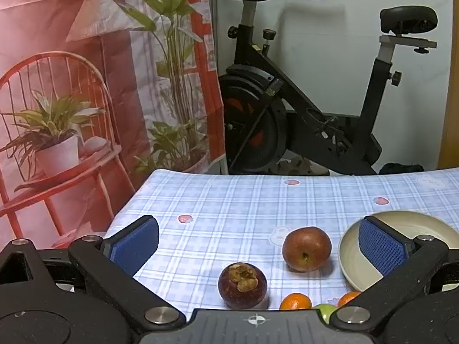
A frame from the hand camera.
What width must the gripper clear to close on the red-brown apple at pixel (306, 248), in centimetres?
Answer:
6.5 cm
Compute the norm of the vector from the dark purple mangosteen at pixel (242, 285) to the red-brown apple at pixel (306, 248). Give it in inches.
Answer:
3.8 in
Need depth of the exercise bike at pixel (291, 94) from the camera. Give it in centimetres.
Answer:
128.3 cm
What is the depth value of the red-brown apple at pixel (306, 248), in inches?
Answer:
15.4 in
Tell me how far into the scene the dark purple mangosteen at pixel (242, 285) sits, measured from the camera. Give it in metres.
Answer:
0.341 m
